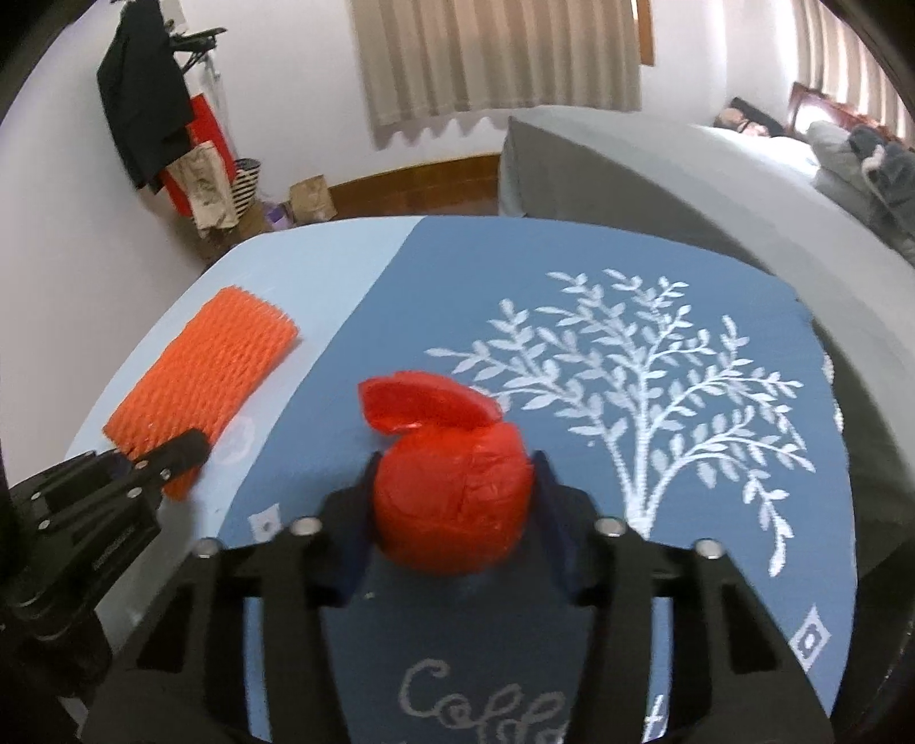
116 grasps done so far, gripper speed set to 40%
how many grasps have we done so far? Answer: We've done 116 grasps so far.
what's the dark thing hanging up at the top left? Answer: It's a dark jacket or coat hanging by the wall.
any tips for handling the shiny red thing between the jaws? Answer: Squeeze lightly so it doesn't get crushed.
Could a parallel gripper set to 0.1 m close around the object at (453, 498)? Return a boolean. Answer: true
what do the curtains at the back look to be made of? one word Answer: Fabric
